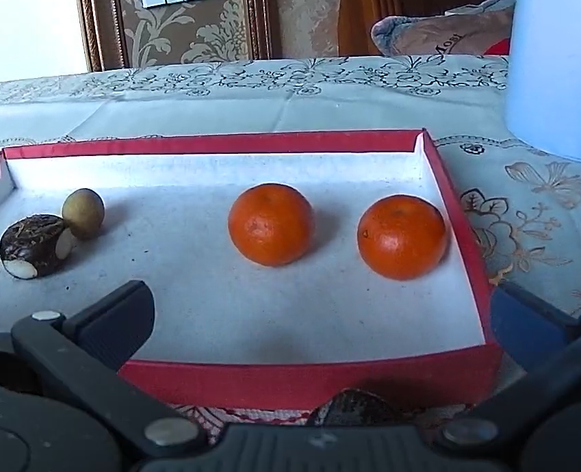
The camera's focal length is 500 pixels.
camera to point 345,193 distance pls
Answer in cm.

31.3 centimeters

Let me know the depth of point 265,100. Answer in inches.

18.9 inches

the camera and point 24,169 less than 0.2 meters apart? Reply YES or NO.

NO

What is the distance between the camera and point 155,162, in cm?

33.5 centimeters

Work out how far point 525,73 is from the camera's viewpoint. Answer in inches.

13.8 inches

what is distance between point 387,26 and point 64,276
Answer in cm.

102.2 centimeters

